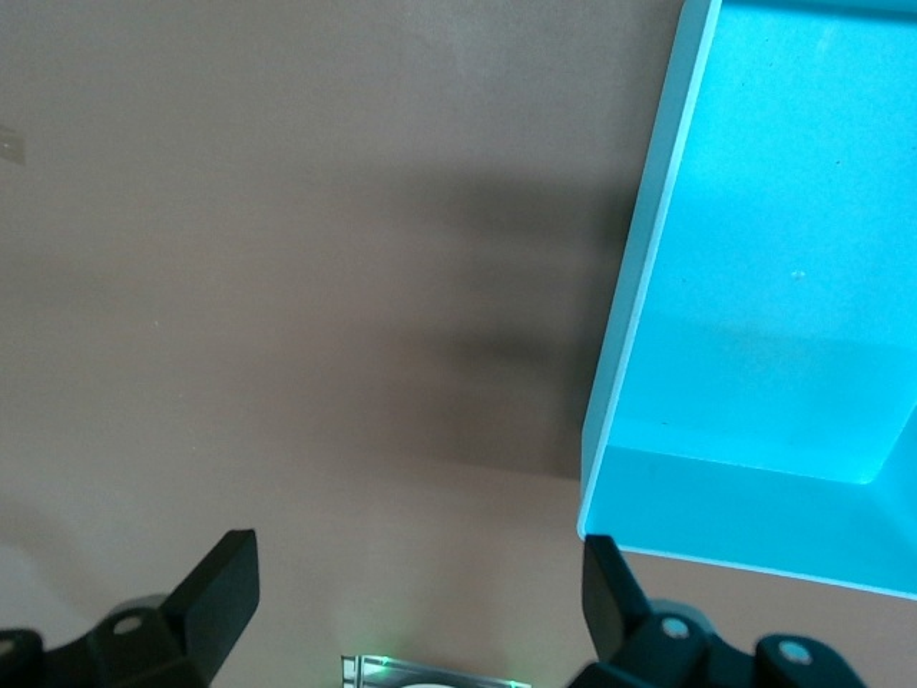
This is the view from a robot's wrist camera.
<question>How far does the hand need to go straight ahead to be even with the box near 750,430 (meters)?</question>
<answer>around 0.235 m</answer>
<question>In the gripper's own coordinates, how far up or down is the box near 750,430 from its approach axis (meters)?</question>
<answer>down by 0.030 m</answer>
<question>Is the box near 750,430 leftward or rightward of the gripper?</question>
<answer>right</answer>
